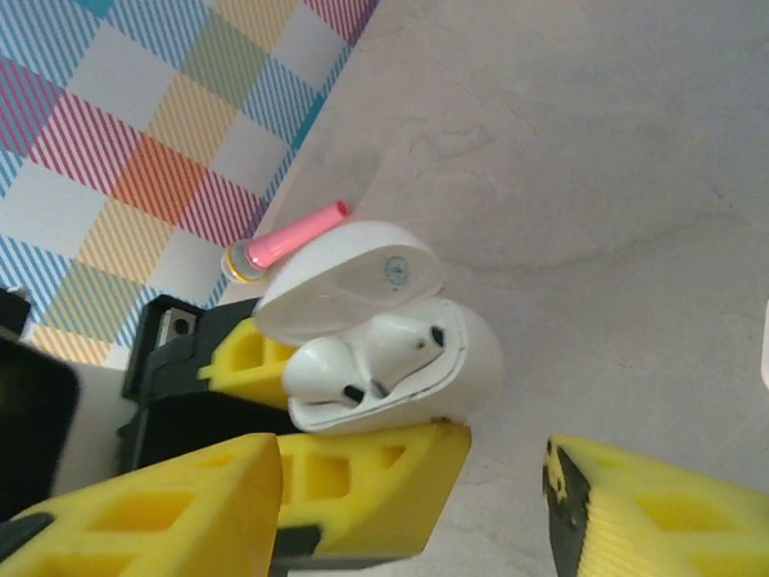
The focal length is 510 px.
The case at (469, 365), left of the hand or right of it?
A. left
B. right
B
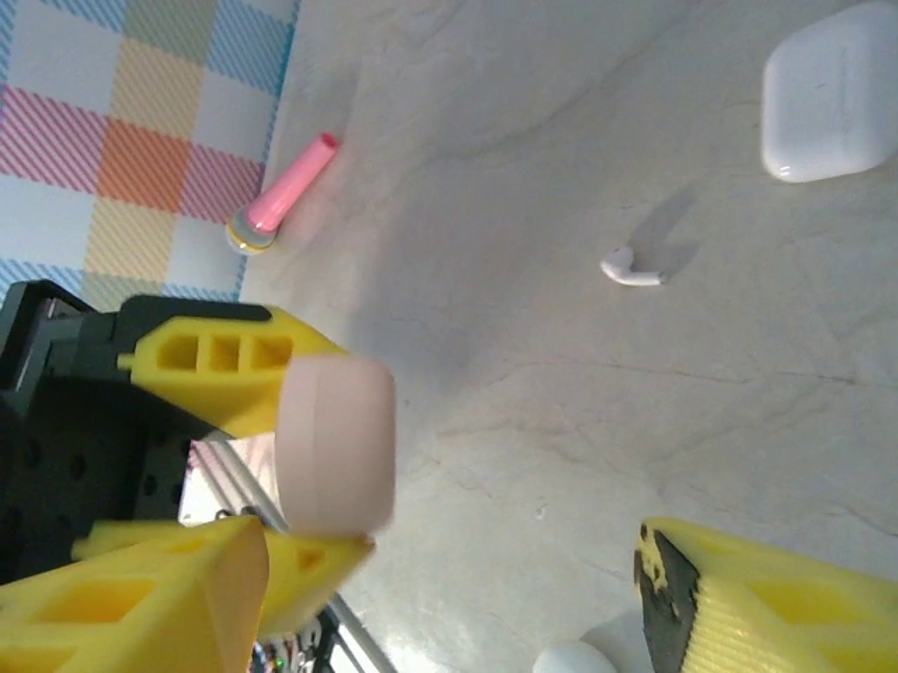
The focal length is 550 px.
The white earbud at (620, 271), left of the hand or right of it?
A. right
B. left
A
